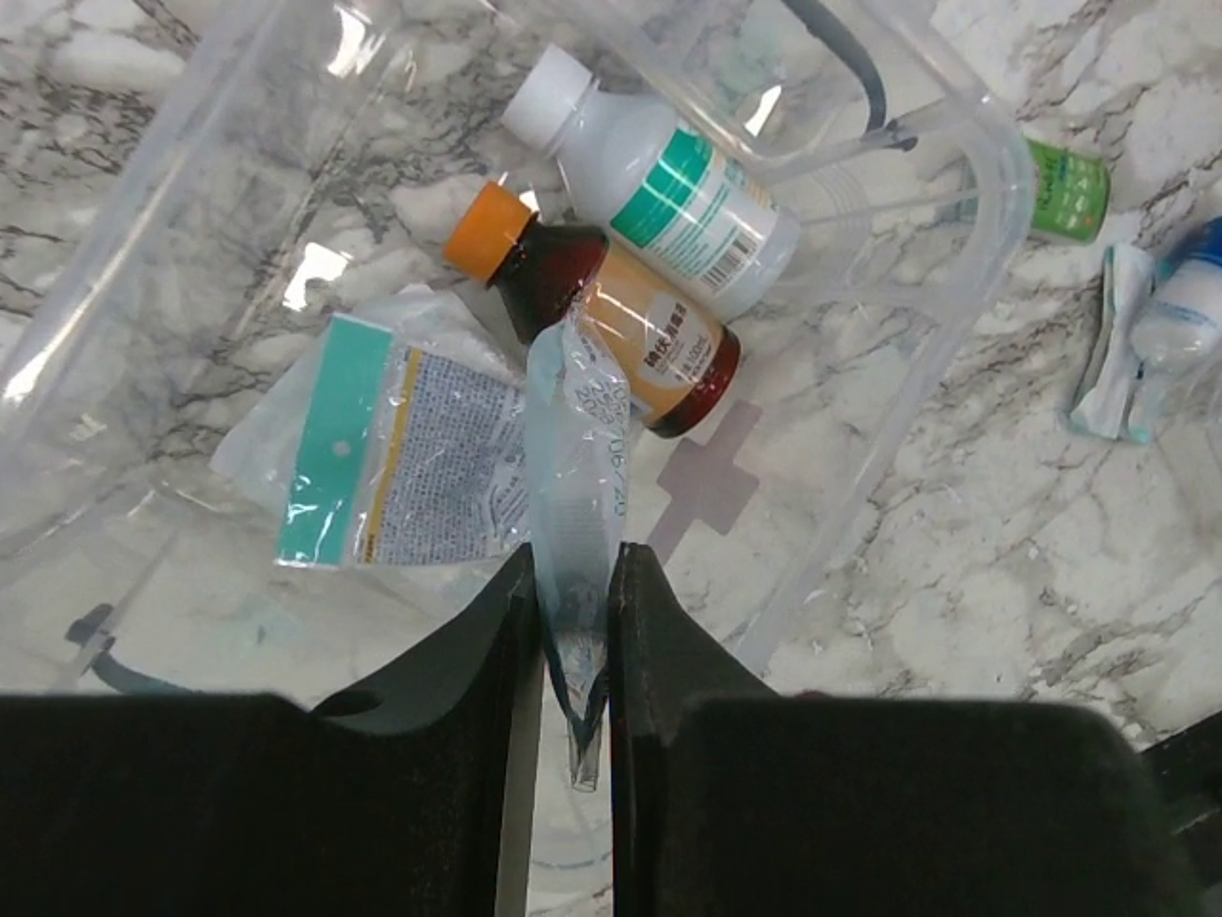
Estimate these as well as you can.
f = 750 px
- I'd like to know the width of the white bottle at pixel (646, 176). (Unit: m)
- It's about 0.040 m across.
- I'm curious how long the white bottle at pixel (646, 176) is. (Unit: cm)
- About 9.8 cm, I think.
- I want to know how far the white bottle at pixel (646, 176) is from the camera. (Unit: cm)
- About 22.7 cm from the camera.
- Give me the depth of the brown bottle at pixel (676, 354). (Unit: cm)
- The brown bottle at pixel (676, 354) sits about 24.0 cm away.
